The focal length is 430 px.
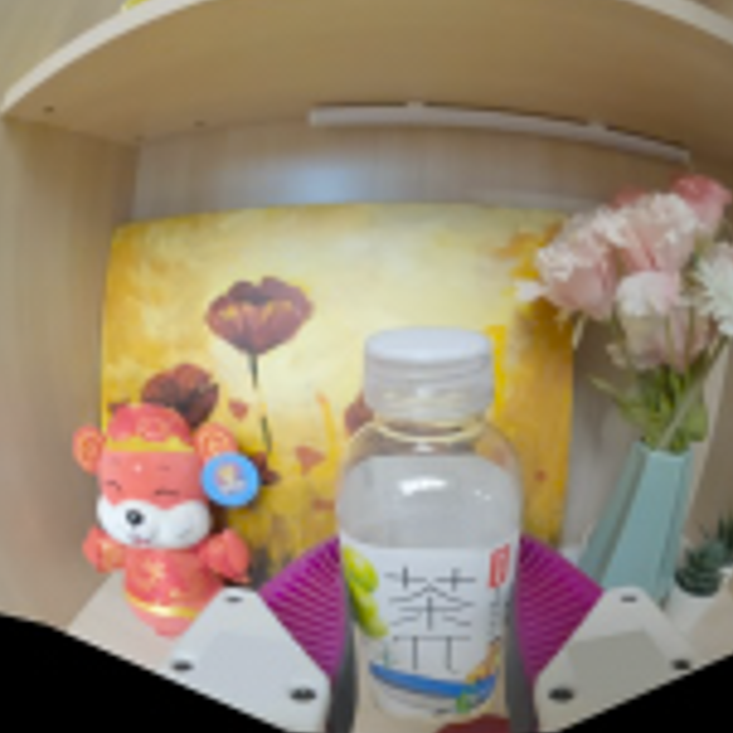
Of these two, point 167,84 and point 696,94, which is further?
point 167,84

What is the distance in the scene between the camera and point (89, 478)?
39.9cm

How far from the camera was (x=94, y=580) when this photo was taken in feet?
1.22

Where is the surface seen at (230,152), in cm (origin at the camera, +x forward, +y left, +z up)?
(41.7, 16.0, 23.7)

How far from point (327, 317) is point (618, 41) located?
325 millimetres

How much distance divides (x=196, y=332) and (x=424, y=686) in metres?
0.37

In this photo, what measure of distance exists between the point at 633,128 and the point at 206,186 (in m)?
0.46

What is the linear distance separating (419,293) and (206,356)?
0.703 feet

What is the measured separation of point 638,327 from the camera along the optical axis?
0.25 m

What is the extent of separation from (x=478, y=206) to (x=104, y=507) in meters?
0.43

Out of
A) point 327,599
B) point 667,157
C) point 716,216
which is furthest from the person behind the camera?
point 667,157

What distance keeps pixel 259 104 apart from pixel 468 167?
0.22 m

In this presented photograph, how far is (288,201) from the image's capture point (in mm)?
418

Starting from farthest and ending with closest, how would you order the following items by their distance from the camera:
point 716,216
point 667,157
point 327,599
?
point 667,157 > point 716,216 > point 327,599

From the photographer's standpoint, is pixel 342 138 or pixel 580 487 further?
pixel 580 487

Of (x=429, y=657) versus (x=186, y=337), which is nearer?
(x=429, y=657)

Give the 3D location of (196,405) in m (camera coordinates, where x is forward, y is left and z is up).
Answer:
(0.400, 0.171, -0.038)

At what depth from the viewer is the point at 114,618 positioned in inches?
13.13

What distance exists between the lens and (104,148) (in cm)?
36.5

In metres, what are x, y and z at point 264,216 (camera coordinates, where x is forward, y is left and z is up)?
(0.391, 0.103, 0.146)

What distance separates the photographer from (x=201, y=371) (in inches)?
15.72

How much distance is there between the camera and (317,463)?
38.2 centimetres

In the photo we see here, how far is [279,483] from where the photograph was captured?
38.7 centimetres
